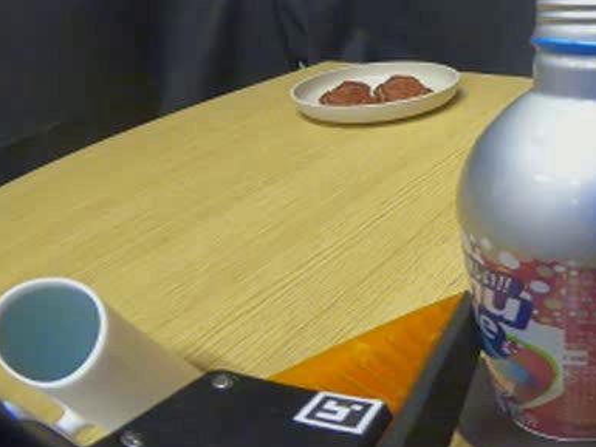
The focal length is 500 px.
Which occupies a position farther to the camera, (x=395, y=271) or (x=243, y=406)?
(x=395, y=271)

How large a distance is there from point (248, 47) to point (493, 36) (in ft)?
1.840

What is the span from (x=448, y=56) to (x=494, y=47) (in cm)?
9.9

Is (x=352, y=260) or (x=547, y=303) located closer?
(x=547, y=303)

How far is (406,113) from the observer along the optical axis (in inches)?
21.21

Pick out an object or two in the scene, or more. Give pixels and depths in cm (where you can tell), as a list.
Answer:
- white cup [68,345]
- silver bottle [589,218]: 8.6 cm
- white plate [375,90]
- wooden table [260,218]: 40.7 cm

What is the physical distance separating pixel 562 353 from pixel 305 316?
0.610ft

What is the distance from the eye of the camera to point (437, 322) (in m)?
0.141

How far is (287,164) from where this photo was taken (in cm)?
49.9

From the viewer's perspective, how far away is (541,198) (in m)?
0.092

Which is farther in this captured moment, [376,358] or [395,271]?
[395,271]

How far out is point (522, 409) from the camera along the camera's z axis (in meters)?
0.143

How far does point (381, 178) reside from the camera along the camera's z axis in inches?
16.70

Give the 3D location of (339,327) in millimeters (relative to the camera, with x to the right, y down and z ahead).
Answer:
(18, 63, 270)

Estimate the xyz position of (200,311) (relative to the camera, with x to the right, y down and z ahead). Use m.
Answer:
(-0.069, 0.064, 0.311)

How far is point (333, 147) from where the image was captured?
514mm

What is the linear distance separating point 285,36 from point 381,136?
636mm

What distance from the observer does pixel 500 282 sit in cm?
11.0
